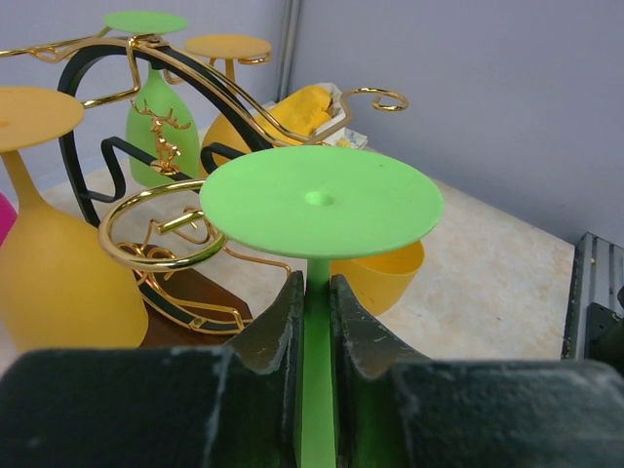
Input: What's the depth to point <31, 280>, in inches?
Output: 8.3 inches from the camera.
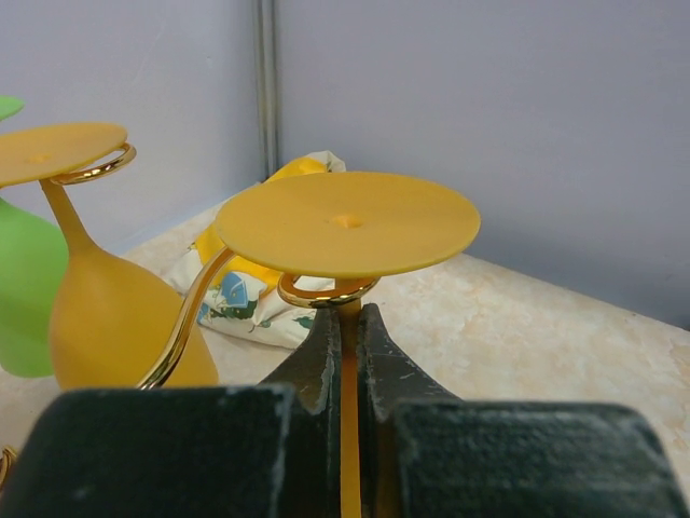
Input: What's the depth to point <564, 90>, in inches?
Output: 20.5 inches from the camera.
